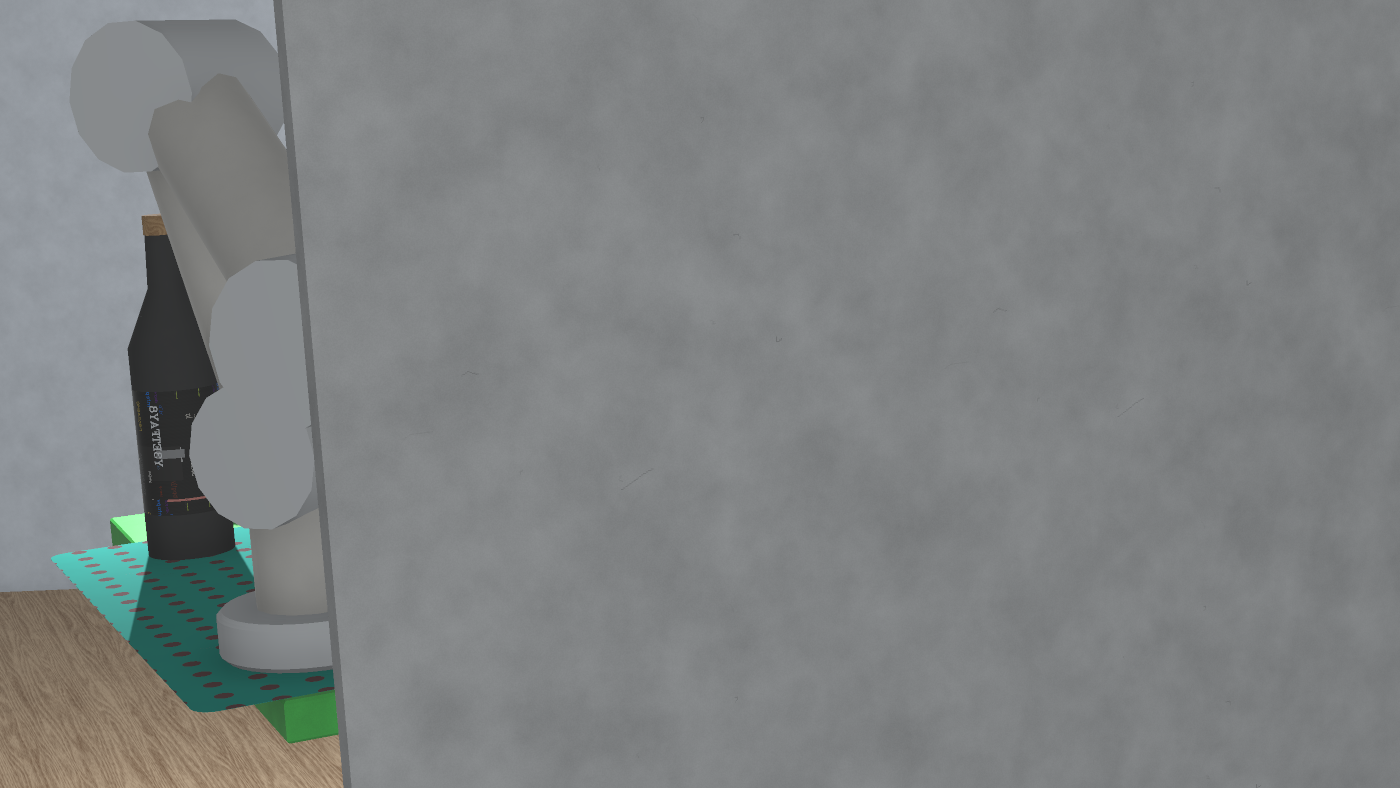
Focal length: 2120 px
- How far does the surface at (159, 469) lie from the point of view of this shot (cm)?
- 185 cm
- Depth reading at the bottle @ (171, 410) (cm)?
- 184 cm
- How far does the camera sit from the surface at (621, 739) (cm)?
- 129 cm
- depth check: the surface at (204, 516) vs the surface at (301, 285), which is farther
- the surface at (204, 516)
- I'm wondering how far the bottle @ (171, 410) is from the surface at (279, 120). Report lengths in cm.
- 40 cm
- What is the Euclidean distance between the surface at (301, 285) and the surface at (621, 739) (cm)?
- 34 cm
- How far from the camera would you say the surface at (221, 720) is (cm)?
- 364 cm
- what's the real distance the surface at (204, 516) to the surface at (159, 469)
Report lengths in cm.
- 6 cm
